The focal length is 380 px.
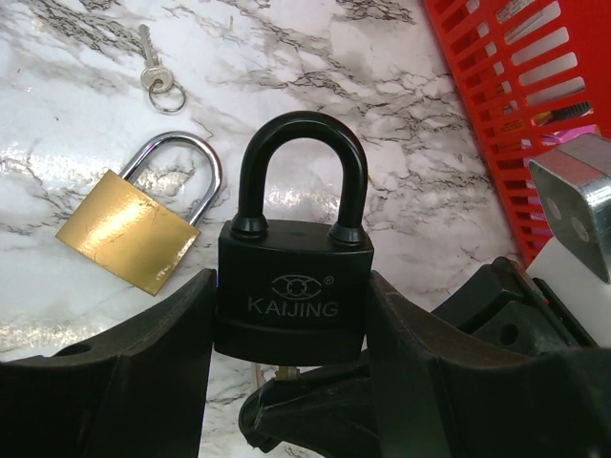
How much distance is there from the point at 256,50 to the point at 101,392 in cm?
25.6

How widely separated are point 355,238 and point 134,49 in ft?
0.677

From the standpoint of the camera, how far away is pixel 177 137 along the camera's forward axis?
23.9cm

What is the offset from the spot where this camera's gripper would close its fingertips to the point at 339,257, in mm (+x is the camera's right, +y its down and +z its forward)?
(17, -11, -26)

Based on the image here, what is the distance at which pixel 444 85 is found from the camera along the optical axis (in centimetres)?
31.5

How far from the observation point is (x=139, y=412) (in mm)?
74

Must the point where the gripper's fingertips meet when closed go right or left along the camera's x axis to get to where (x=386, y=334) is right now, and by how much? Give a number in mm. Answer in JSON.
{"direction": "right", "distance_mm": 28}

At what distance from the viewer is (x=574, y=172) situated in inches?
4.87

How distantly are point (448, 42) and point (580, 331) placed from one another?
24.4 cm

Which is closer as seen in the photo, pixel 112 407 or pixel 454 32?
pixel 112 407

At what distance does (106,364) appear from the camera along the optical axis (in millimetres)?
62

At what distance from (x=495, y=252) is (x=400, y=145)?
5.26 inches

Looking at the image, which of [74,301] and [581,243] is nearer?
[581,243]

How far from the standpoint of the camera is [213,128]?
25.5 cm

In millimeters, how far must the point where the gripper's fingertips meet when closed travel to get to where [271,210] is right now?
127

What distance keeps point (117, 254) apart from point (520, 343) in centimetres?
21.0

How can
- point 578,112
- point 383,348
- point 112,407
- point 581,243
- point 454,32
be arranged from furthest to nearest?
point 454,32, point 578,112, point 581,243, point 383,348, point 112,407

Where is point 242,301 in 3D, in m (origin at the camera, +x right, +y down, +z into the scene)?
(-0.022, 0.023, 0.128)

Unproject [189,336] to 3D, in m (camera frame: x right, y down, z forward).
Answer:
(-0.033, 0.029, 0.104)

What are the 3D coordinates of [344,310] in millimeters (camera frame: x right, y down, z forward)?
(13, 27, 130)

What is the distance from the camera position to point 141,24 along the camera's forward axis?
0.238 m

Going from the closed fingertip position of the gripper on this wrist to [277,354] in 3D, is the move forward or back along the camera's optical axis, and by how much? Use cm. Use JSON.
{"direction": "back", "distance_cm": 1.8}

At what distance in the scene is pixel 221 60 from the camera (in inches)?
10.09

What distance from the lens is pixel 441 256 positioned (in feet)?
1.044

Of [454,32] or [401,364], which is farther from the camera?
[454,32]

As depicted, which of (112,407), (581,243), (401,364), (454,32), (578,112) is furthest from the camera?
(454,32)

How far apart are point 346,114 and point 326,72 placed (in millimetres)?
35
